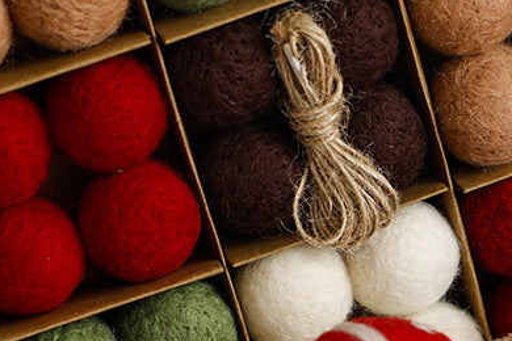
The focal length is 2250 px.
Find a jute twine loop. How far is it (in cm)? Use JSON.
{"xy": [322, 137], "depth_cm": 57.2}
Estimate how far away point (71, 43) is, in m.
0.55
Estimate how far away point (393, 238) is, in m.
0.59
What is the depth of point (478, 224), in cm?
60.5
